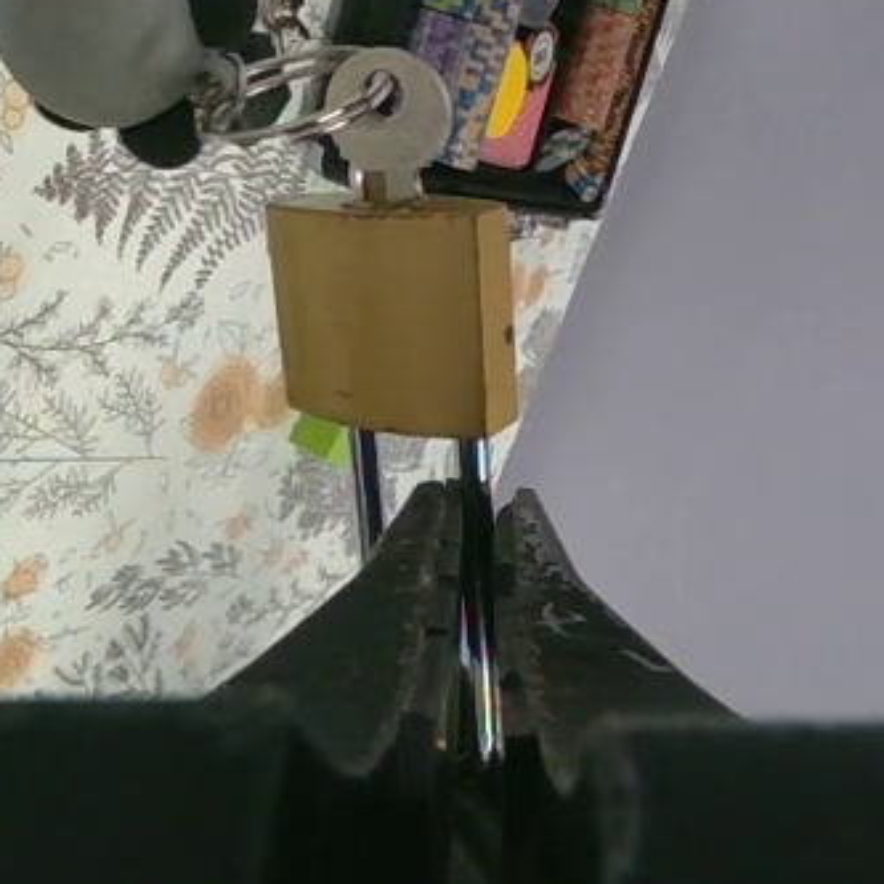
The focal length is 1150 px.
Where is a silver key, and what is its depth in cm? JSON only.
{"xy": [391, 142], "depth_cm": 13.3}
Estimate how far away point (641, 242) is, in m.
0.892
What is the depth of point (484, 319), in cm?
13.1
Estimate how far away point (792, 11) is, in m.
0.874
